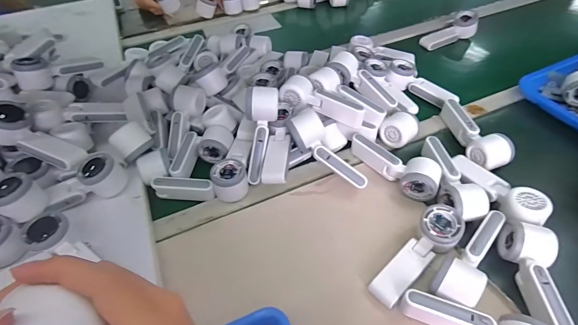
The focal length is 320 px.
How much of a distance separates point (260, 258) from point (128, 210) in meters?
0.23

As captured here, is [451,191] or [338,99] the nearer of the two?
[451,191]

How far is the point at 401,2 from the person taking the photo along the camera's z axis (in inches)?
51.85

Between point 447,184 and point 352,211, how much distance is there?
0.16 meters

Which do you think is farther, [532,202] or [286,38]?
[286,38]

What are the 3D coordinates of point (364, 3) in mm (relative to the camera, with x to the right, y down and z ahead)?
(275, -580, 1180)

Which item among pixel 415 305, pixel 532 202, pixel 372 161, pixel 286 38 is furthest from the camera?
pixel 286 38

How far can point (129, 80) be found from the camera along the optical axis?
739mm

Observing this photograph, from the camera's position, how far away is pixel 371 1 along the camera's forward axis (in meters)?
1.18

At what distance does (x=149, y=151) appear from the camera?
58.3 cm

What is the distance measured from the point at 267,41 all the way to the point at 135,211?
21.24 inches

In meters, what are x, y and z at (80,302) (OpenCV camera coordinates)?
(-0.108, 0.073, 0.169)

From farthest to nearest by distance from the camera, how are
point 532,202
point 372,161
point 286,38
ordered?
point 286,38
point 372,161
point 532,202

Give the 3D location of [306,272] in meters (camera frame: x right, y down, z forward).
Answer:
(0.027, 0.170, 0.503)

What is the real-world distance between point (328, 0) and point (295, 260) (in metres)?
0.91

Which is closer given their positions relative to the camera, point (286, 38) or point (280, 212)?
point (280, 212)

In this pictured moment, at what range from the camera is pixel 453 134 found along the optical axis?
0.63 meters

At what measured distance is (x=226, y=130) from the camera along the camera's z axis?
0.63m

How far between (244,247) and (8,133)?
0.42 m

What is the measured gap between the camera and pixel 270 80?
683mm

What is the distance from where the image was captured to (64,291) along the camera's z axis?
0.551 ft

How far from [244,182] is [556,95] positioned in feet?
2.22

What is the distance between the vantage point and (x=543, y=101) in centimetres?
66.5
